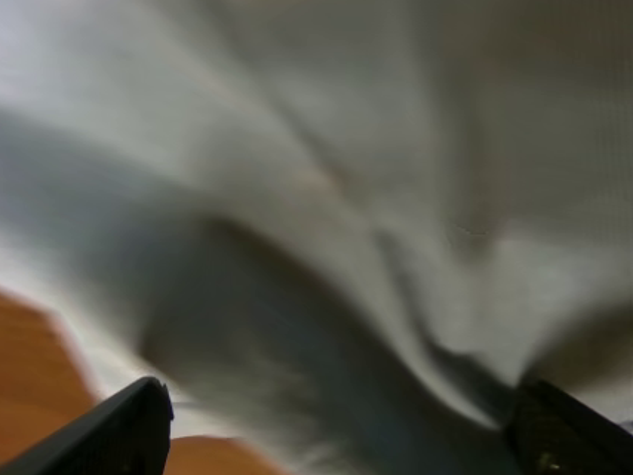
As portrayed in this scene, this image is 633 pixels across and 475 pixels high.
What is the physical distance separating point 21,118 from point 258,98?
0.056 meters

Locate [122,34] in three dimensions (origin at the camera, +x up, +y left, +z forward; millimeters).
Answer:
(35, 33, 83)

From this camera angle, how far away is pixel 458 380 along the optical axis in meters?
0.107

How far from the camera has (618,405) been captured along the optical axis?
0.097m

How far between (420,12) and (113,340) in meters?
0.123

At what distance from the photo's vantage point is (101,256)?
12.2 cm

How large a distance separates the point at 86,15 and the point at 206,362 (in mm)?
89

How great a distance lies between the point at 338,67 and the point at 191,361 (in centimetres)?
9.5

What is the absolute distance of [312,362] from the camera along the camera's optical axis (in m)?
0.119

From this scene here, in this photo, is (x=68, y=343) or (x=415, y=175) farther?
(x=68, y=343)

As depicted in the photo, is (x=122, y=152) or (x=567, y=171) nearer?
(x=567, y=171)

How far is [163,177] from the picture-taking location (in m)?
0.100

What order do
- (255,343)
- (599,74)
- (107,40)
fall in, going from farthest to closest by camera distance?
(255,343) → (107,40) → (599,74)

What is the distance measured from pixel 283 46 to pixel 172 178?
0.126 feet

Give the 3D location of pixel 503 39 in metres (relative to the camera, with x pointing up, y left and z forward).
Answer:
(0.027, -0.026, 0.064)

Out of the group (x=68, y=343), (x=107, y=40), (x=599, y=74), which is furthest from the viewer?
(x=68, y=343)

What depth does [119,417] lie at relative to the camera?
78mm

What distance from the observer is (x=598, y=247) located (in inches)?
3.07

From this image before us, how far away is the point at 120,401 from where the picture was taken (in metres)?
0.081

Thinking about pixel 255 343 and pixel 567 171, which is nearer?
pixel 567 171

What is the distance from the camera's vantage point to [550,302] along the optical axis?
0.088m

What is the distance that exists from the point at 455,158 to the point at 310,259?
0.037 meters

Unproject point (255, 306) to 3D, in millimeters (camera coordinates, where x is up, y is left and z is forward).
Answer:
(-16, 14, 115)
